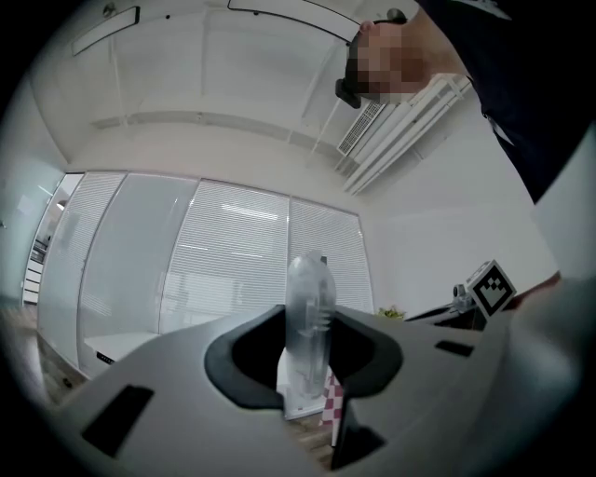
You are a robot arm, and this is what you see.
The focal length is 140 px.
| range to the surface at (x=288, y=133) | 5 feet |
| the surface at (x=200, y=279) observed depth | 3 feet |
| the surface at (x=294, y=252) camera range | 4 feet |
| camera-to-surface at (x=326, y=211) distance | 5 feet |
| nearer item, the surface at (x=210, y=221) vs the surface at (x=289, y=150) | the surface at (x=210, y=221) |
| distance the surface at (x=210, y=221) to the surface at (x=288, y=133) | 5 feet |
